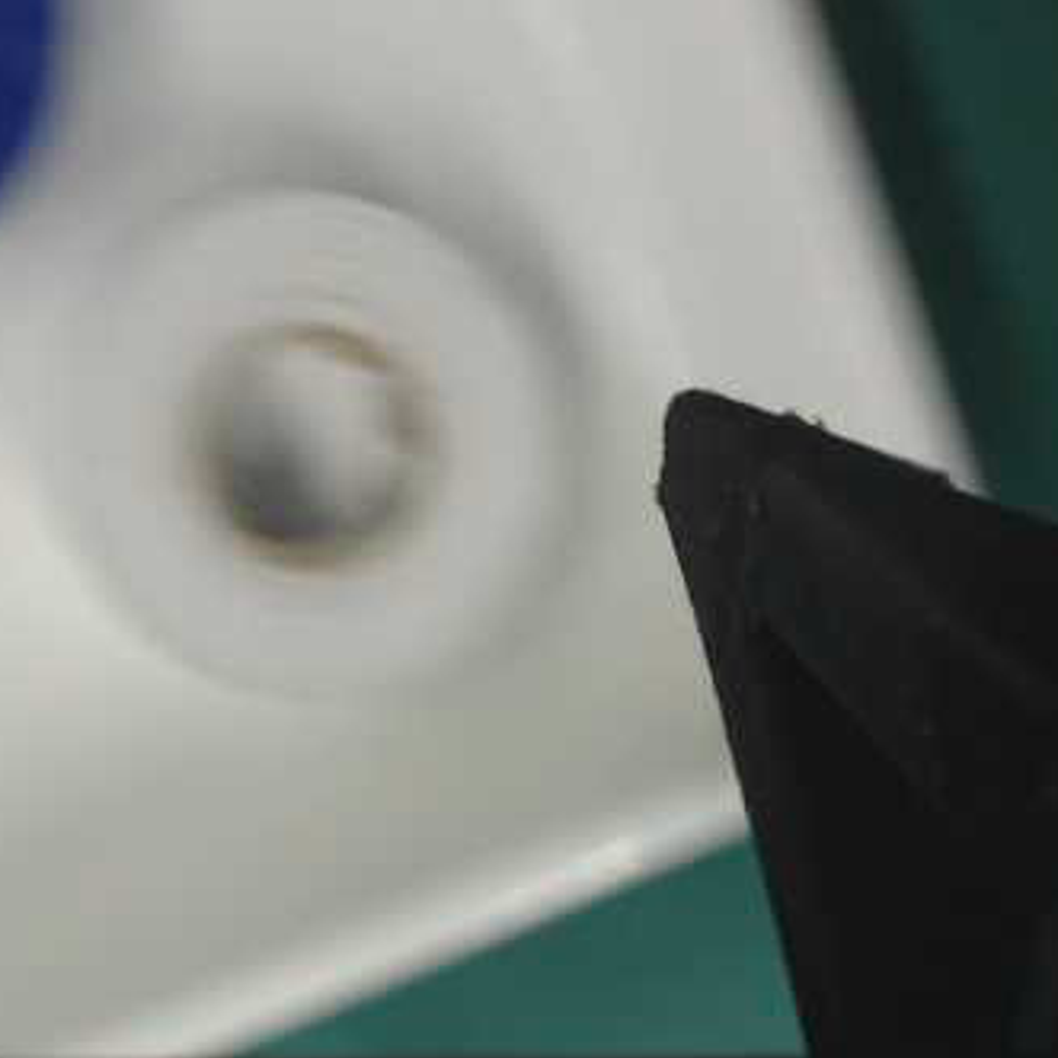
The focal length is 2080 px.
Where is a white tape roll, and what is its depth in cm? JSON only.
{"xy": [324, 461], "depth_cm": 31.2}
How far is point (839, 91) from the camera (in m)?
0.337
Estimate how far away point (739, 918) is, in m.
0.340
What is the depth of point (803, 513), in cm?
12.2
